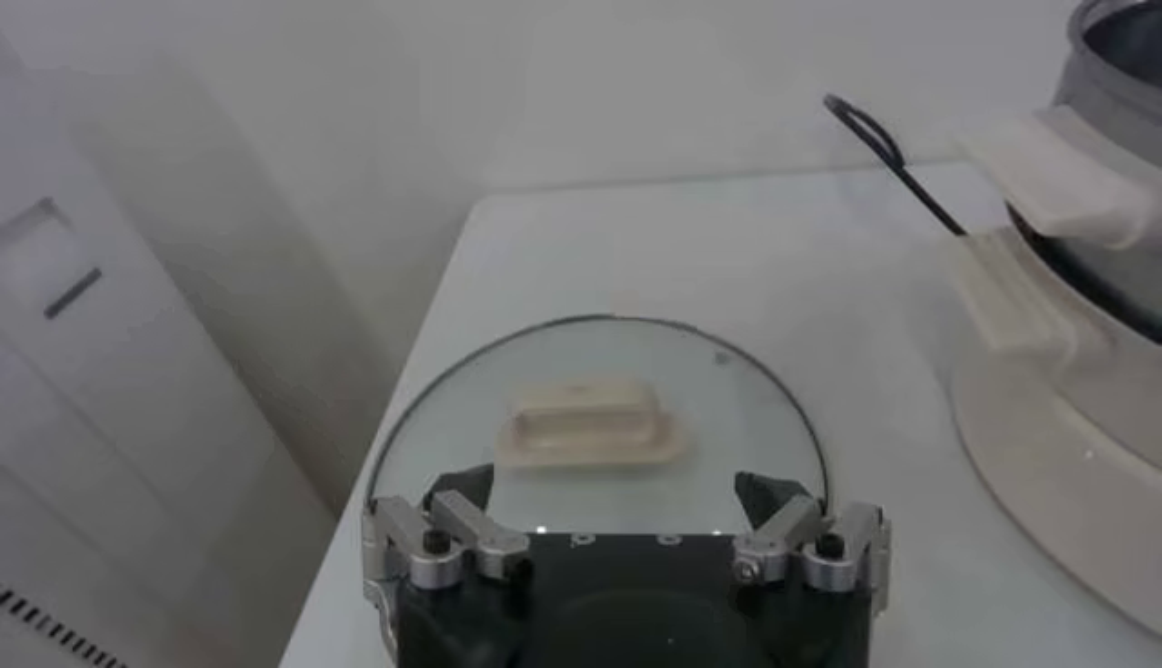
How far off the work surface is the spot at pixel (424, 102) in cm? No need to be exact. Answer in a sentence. It's 10 cm up.
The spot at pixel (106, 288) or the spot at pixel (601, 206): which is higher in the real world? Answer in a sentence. The spot at pixel (106, 288) is higher.
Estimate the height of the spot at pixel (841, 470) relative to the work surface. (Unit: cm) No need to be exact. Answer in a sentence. It's 0 cm up.
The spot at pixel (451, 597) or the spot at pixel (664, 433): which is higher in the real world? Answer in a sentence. The spot at pixel (451, 597) is higher.
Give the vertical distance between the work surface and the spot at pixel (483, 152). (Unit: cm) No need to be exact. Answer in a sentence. It's 5 cm up.
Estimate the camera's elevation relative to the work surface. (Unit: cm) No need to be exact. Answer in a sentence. It's 30 cm up.
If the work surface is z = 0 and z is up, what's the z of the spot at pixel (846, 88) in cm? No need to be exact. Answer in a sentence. It's 8 cm up.
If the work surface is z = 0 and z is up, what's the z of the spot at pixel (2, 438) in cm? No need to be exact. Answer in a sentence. Its height is 2 cm.
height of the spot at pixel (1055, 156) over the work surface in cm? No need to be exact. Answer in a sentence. It's 19 cm up.
